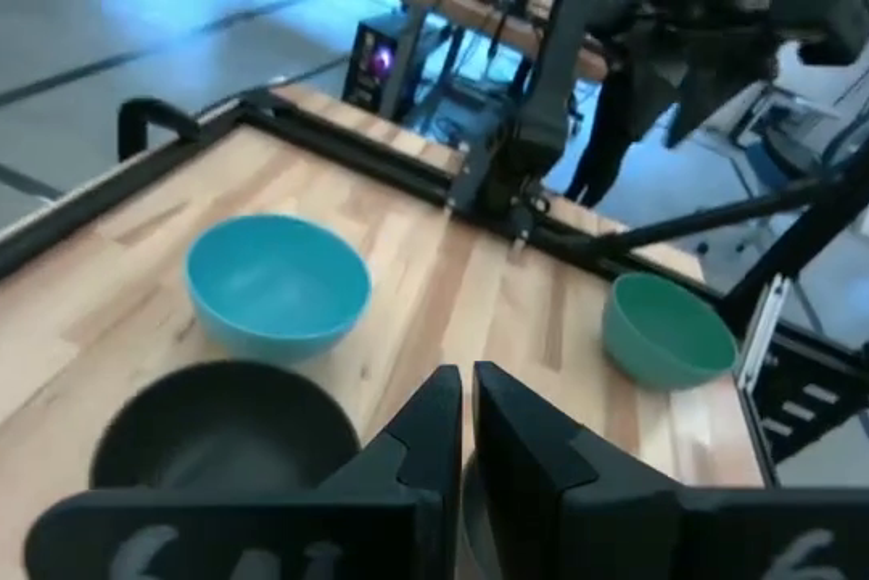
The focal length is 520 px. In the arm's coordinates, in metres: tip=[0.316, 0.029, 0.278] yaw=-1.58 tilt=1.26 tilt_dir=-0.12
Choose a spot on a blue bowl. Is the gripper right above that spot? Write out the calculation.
Blue bowl: pixel (279, 279)
Going straight down, the gripper lands: below the picture
Error right in the picture ~ -0.062 m
Error up in the picture ~ 0.315 m
Picture right, in the arm's axes = (cos(yaw), sin(yaw)) = (cos(-1.58), sin(-1.58)) = (-0.009, -1.000)
Picture up, in the arm's axes = (-sin(yaw), cos(yaw)) = (1.000, -0.009)
Move = error right * picture right + error up * picture up = -0.062 * (-0.009, -1.000) + 0.315 * (1.000, -0.009) = (0.316, 0.059) m
Target = tip + move = (0.316, 0.029) + (0.316, 0.059) = (0.632, 0.088) m
Distance to move = sqrt(0.316**2 + 0.059**2) = 0.321 m
Lined up (within 0.02 m)? 0.321 >= 0.02, so no
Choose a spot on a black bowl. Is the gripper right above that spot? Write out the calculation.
Black bowl: pixel (234, 427)
Going straight down, the gripper lands: below the picture
Error right in the picture ~ -0.059 m
Error up in the picture ~ 0.150 m
Picture right, in the arm's axes = (cos(yaw), sin(yaw)) = (cos(-1.58), sin(-1.58)) = (-0.009, -1.000)
Picture up, in the arm's axes = (-sin(yaw), cos(yaw)) = (1.000, -0.009)
Move = error right * picture right + error up * picture up = -0.059 * (-0.009, -1.000) + 0.150 * (1.000, -0.009) = (0.151, 0.058) m
Target = tip + move = (0.316, 0.029) + (0.151, 0.058) = (0.467, 0.087) m
Distance to move = sqrt(0.151**2 + 0.058**2) = 0.162 m
Lined up (within 0.02 m)? 0.162 >= 0.02, so no
